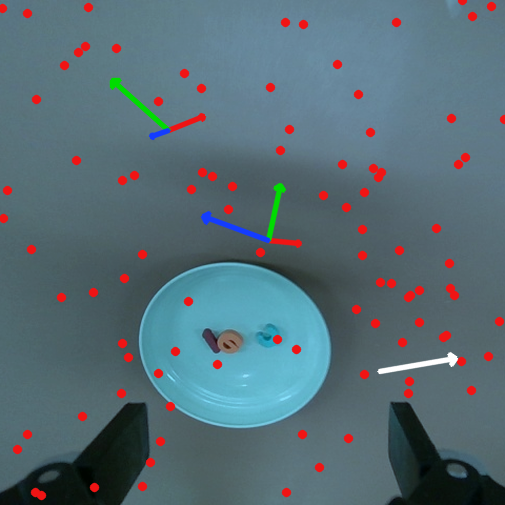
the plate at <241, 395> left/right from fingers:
0.052 metres left.
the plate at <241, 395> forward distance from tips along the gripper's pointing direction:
0.287 metres.
